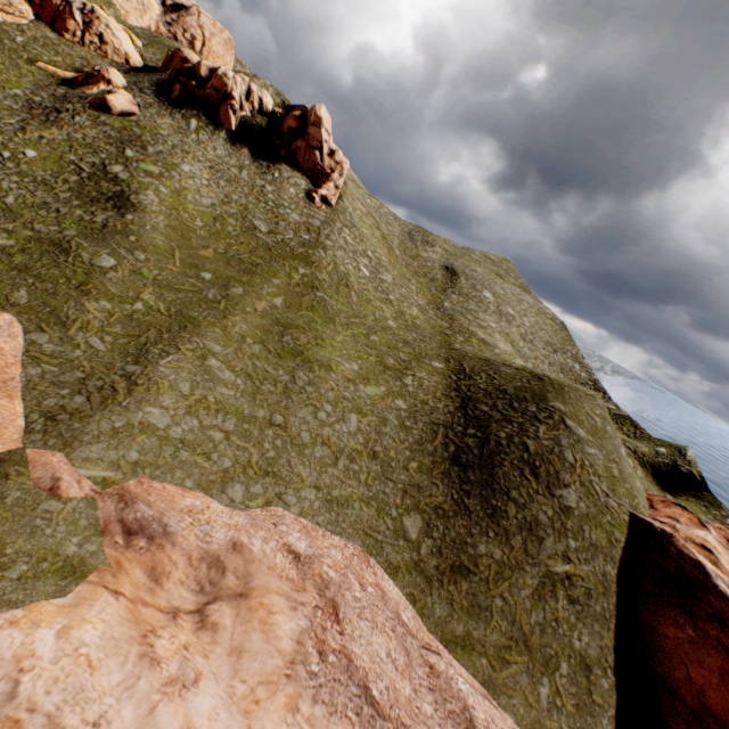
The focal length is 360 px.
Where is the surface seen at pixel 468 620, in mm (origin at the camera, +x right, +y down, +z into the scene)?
(5393, 13231, 18859)

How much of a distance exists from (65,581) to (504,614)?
20076mm

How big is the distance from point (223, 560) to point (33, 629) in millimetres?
6059

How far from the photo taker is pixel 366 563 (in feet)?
61.2

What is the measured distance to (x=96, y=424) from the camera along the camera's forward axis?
1753 cm

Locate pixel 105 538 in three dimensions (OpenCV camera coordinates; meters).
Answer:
(-10.46, 7.01, 14.71)

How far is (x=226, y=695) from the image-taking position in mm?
12305

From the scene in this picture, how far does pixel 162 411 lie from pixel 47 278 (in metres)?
12.7

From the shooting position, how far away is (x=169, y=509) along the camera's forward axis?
1608 cm

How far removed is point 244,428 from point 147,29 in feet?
286

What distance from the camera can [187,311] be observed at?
2539cm

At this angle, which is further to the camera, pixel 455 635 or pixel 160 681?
pixel 455 635

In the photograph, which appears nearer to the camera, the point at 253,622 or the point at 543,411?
the point at 253,622

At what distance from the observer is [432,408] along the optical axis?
28062mm

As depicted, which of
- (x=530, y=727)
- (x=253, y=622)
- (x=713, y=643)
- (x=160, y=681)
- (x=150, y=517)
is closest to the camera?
(x=160, y=681)

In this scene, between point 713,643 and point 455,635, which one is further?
point 713,643

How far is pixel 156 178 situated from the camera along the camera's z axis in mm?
33281

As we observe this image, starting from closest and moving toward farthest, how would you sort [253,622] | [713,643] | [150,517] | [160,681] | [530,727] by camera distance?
[160,681] < [253,622] < [150,517] < [530,727] < [713,643]

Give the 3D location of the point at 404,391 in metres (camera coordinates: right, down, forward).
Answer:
(3.24, 2.15, 29.25)

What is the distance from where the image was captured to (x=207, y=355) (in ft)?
76.1

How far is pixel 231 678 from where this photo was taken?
12.7 metres

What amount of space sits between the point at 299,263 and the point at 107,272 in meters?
15.5

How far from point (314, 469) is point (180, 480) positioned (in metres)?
7.14
